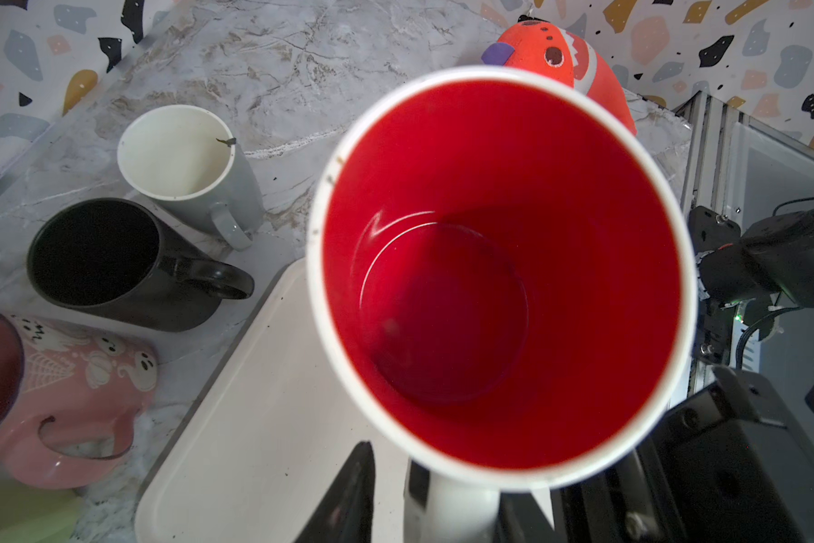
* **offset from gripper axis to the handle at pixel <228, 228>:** Left 16 centimeters, up 2 centimeters
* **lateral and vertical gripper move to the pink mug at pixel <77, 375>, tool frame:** Left 24 centimeters, down 5 centimeters
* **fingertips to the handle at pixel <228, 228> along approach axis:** 18 centimeters
